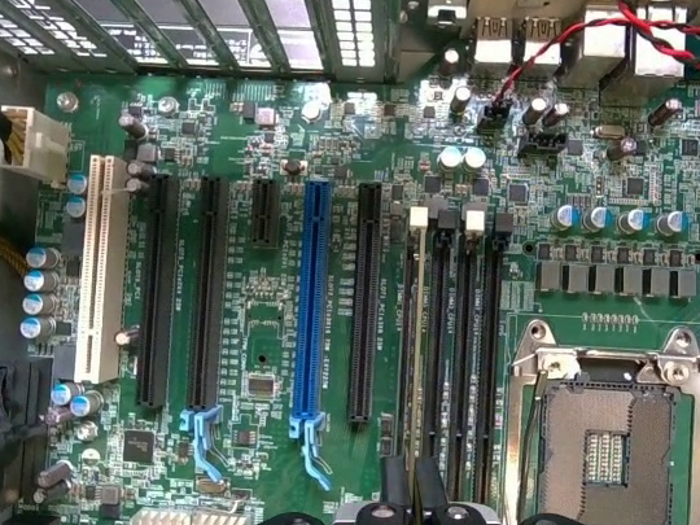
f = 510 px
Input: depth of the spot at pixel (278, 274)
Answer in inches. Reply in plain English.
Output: Relative to the camera, the spot at pixel (278, 274) sits at a depth of 8.0 in.
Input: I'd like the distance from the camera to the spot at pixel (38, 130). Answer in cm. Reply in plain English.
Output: Measured from the camera, the spot at pixel (38, 130) is 19.4 cm away.
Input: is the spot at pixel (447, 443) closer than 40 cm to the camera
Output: Yes
